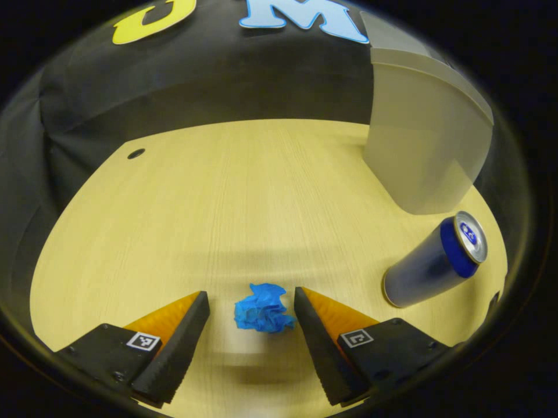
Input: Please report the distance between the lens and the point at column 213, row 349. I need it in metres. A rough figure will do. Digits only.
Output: 0.12
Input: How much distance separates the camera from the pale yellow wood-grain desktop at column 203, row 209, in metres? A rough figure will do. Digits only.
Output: 0.25
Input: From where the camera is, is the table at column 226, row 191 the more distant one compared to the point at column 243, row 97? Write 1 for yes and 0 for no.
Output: 0
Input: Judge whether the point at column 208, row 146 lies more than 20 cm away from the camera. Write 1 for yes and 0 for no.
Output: 1
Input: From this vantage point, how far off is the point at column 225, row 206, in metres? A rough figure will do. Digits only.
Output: 0.26
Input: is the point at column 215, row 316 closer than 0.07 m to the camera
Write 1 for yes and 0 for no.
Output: 0
